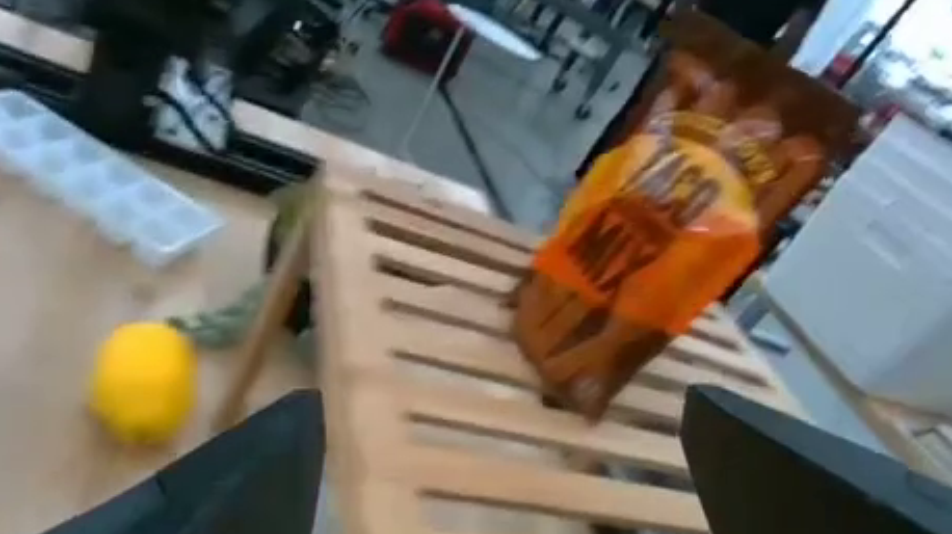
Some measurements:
From the wrist camera, does the lemon show up left or right of the gripper?
Answer: left
At what distance from the camera does the lemon appear? [centimetres]
Answer: approximately 32.1cm
